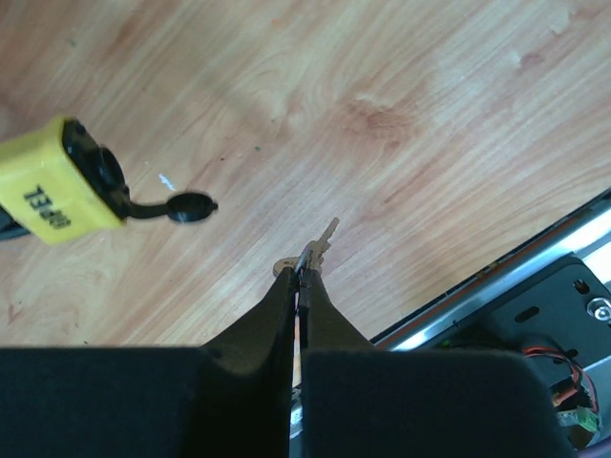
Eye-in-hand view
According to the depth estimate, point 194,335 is 33 cm from the camera.
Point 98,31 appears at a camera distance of 26 cm.
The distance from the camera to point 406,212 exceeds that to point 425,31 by 4 cm.
